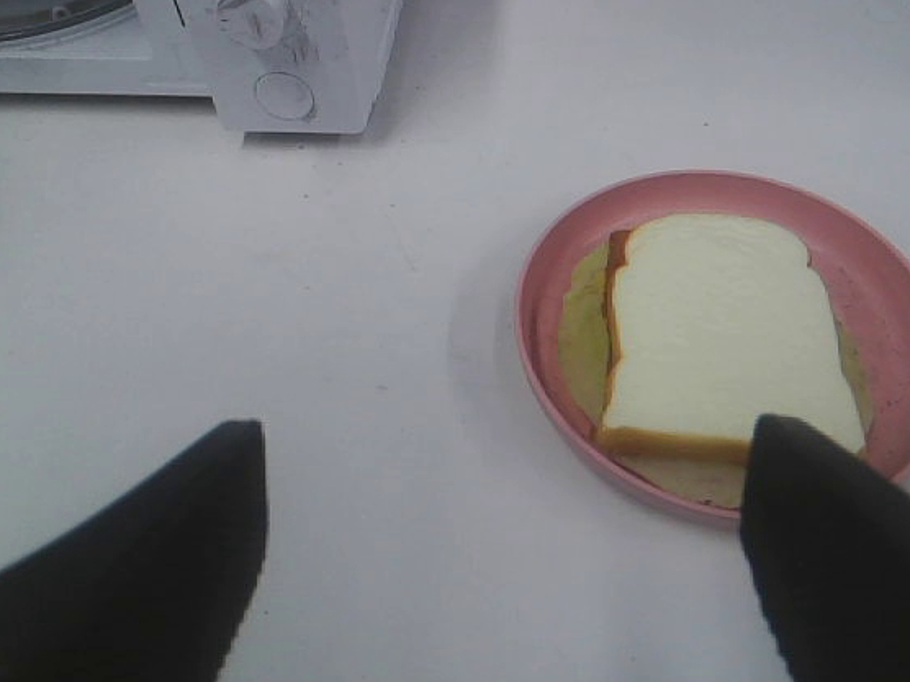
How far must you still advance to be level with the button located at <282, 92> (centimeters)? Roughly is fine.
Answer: 41 centimeters.
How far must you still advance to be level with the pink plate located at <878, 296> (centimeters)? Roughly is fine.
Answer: 29 centimeters.
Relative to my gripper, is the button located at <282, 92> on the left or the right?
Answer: Left.
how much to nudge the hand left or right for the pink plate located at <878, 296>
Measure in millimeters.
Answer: Right: 199 millimeters.
